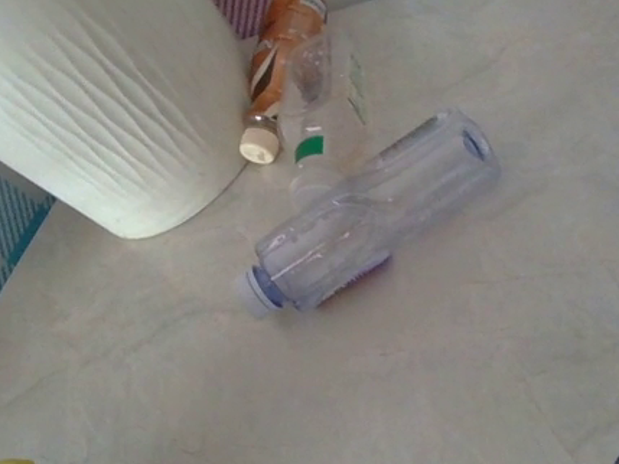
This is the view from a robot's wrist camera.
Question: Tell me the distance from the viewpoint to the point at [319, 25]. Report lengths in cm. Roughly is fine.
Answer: 53 centimeters.

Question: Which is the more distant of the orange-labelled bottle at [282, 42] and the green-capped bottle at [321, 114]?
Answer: The orange-labelled bottle.

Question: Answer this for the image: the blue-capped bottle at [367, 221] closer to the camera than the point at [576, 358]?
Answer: No.

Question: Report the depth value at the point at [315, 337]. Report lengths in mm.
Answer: 365 millimeters.

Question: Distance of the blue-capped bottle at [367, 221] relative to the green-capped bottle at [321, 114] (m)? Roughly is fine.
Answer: 0.11 meters.

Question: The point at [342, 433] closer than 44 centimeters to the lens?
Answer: Yes.

